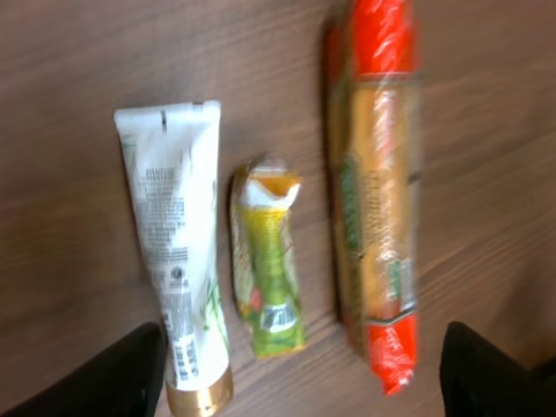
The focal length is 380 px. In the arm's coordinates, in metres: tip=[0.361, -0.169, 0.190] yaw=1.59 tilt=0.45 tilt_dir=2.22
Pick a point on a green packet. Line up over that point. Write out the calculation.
Green packet: at (265, 189)
Going straight down, the gripper lands at: (205, 215)
Offset right in the image ≈ 0.037 m
Offset up in the image ≈ 0.017 m
Image right, in the arm's axes = (cos(yaw), sin(yaw)) = (cos(1.59), sin(1.59)) = (-0.019, 1.000)
Image up, in the arm's axes = (-sin(yaw), cos(yaw)) = (-1.000, -0.019)
Move = offset right · image right + offset up · image up = 0.037 · (-0.019, 1.000) + 0.017 · (-1.000, -0.019) = (-0.018, 0.037) m
Goal = tip + move = (0.361, -0.169) + (-0.018, 0.037) = (0.343, -0.132) m
Distance to move = √((-0.018)² + 0.037²) = 0.041 m
Lined up before the move (within 0.02 m)? 0.041 ≥ 0.02, so no
